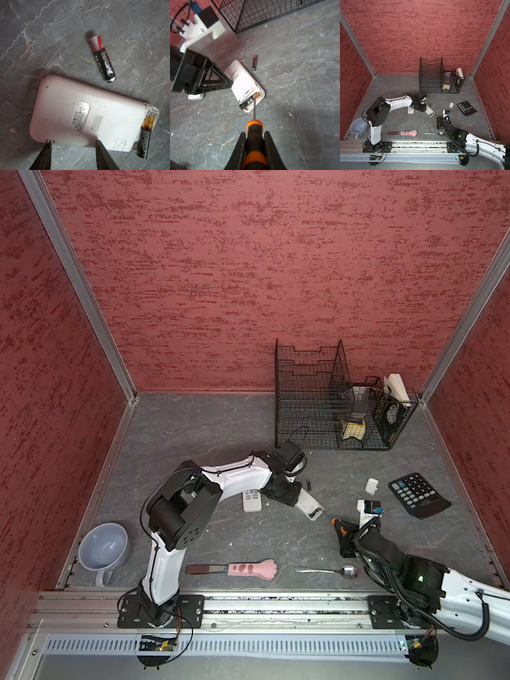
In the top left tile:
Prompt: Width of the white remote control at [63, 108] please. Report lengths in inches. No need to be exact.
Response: About 2 in

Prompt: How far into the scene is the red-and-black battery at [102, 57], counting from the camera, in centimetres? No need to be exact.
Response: About 9 cm

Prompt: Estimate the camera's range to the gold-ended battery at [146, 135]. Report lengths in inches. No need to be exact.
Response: About 4 in

